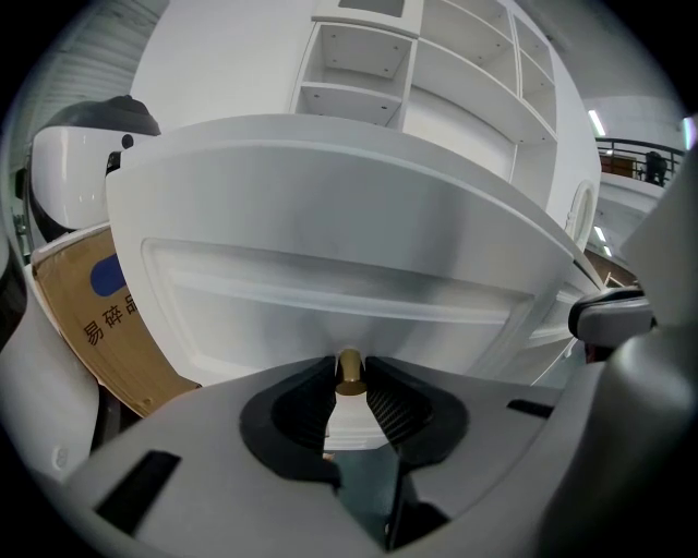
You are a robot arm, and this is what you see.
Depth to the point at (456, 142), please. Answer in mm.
Roughly 466 millimeters.
